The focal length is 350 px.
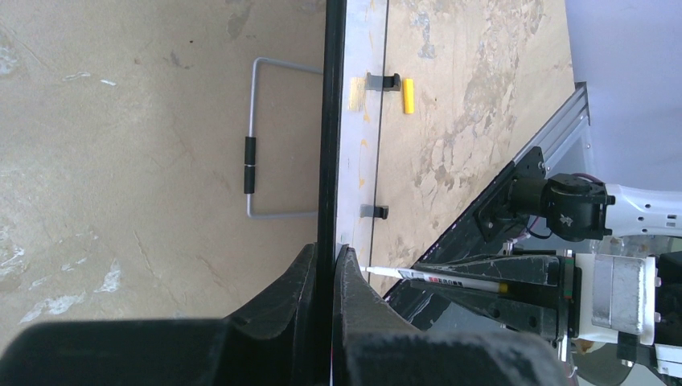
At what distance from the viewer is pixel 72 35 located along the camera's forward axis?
24.5cm

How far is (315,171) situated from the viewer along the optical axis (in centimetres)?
37.8

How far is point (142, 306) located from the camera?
0.996 ft

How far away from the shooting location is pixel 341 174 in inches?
4.50

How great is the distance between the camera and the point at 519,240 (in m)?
0.65

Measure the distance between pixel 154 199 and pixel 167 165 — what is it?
0.03 meters

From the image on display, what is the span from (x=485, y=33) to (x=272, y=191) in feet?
1.28

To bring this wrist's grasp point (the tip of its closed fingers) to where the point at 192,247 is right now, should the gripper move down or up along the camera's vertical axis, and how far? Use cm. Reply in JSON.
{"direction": "down", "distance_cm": 2.3}

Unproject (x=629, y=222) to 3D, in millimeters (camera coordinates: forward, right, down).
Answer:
(449, 373, 35)

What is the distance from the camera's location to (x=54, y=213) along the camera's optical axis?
25.7 centimetres

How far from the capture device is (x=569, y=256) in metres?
0.25

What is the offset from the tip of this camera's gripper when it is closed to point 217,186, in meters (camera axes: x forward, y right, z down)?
(0.173, -0.112, -0.033)

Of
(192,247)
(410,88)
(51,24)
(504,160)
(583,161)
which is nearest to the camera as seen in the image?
(51,24)

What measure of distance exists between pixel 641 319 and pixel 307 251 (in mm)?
195

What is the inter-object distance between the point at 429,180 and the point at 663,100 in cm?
49.4

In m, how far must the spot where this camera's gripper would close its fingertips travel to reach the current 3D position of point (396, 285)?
0.37

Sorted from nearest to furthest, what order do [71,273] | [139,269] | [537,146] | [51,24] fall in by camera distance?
[51,24] < [71,273] < [139,269] < [537,146]

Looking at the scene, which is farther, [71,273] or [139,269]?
[139,269]

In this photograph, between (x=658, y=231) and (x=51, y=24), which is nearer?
(x=51, y=24)

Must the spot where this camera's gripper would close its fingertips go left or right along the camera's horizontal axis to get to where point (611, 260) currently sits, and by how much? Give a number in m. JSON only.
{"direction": "right", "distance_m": 0.168}

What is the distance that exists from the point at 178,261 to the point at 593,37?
0.77 metres

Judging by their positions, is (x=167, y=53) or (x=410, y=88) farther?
(x=410, y=88)

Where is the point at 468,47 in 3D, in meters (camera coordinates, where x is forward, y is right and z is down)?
(0.484, 0.172, -0.209)

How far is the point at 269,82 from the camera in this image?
13.05 inches

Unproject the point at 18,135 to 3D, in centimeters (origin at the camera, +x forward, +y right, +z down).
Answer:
(23.8, -22.9, -4.2)

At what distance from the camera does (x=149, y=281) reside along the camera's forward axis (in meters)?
0.30

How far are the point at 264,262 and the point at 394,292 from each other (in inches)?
8.17
